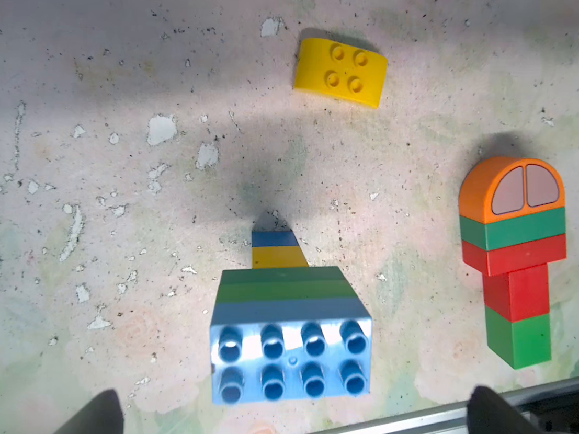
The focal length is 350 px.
Is the gripper's aim off the yellow cap @ [340, 73] by no more than 1in?
No
How far does the camera sit from the yellow cap @ [340, 73]? Report lengths in inches.
About 9.3in
